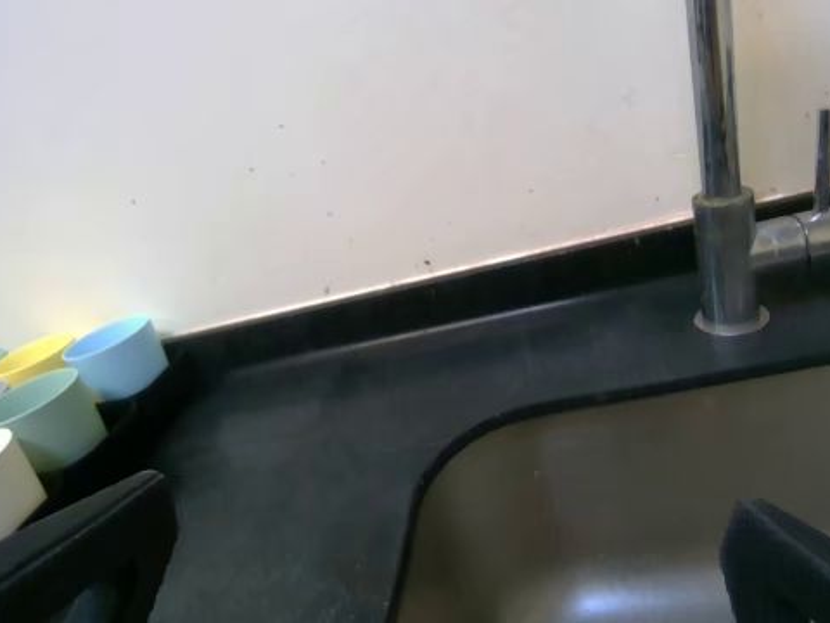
From the fingertips, the distance to the faucet at (725, 173) comes to thirty-four centimetres.
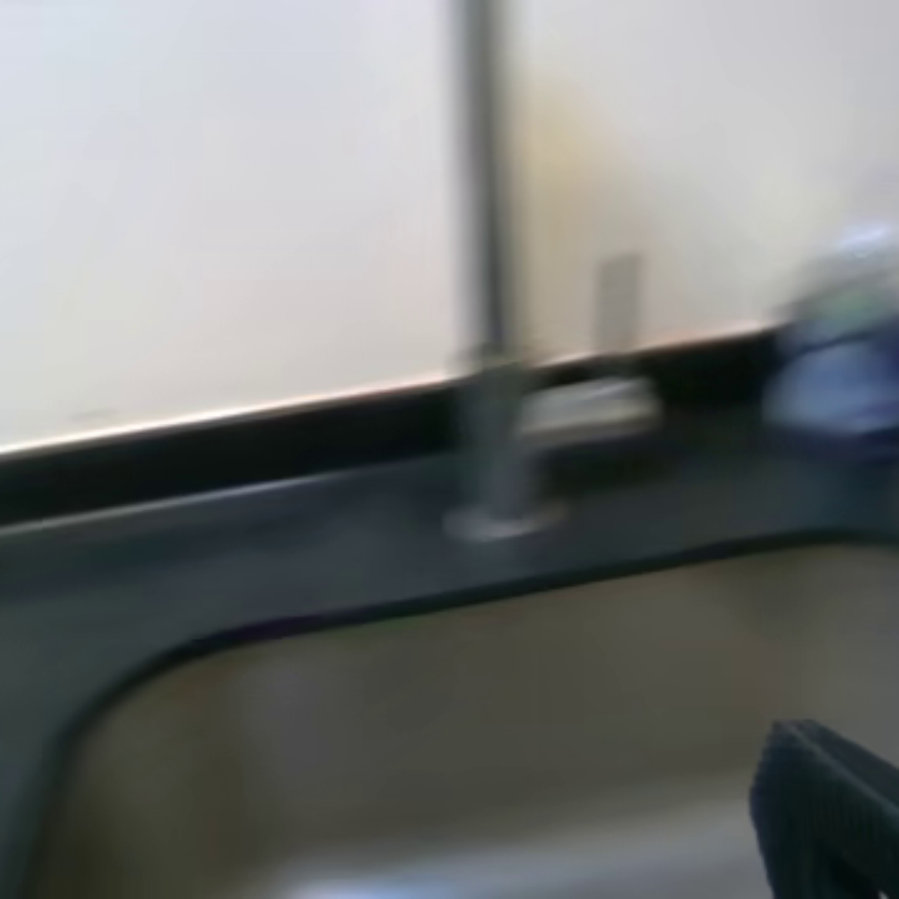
From the fingertips, the distance to the blurred bottle at (850, 338) comes to forty-four centimetres.
